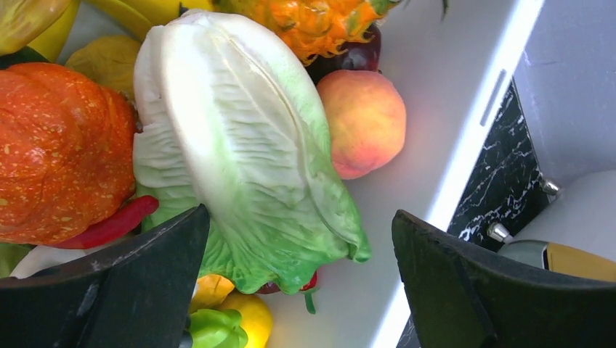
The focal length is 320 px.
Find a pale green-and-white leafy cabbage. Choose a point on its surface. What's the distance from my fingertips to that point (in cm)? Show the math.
Where the fingertips would meet: pixel (298, 216), depth ≈ 14.9 cm
Pale green-and-white leafy cabbage: pixel (240, 145), depth ≈ 14.1 cm
Forward = object depth - fingertip depth = 14.1 - 14.9 = -0.8 cm
Right of the fingertips ≈ -2.6 cm
Down from the fingertips ≈ -3.3 cm
Distance = √(forward² + right² + down²) = √((-0.8)² + (-2.6)² + (-3.3)²) = 4.3 cm
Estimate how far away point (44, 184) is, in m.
0.117
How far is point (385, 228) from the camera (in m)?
0.223
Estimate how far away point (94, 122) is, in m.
0.127
